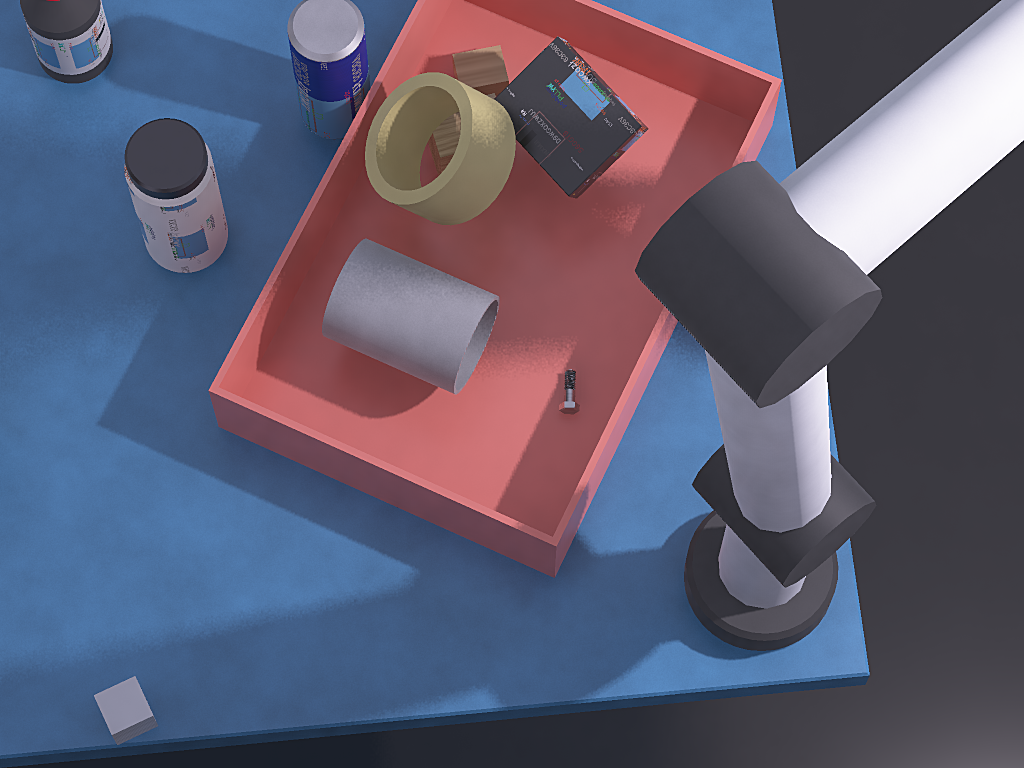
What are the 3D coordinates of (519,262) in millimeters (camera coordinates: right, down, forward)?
(5, -87, 2070)

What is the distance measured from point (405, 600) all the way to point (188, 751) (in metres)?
0.71

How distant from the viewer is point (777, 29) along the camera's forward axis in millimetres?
2888

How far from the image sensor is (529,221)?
2081mm

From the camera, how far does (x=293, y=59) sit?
79.23 inches

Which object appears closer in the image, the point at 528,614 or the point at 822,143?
the point at 528,614

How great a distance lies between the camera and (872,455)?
8.972 ft

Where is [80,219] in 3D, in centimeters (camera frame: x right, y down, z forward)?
(-31.1, -11.9, 208.3)

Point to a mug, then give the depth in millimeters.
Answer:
(410, 316), 1952 millimeters

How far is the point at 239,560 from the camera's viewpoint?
78.59 inches

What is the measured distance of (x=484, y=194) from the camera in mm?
1988

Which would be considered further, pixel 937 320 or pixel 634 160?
pixel 937 320

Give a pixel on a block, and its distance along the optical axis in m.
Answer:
(482, 69), 2.099 m

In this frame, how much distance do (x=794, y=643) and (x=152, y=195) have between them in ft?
1.75

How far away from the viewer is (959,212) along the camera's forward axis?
9.255 feet

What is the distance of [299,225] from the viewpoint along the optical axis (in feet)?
6.57

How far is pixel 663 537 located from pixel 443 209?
0.27m

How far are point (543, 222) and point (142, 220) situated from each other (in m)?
0.29
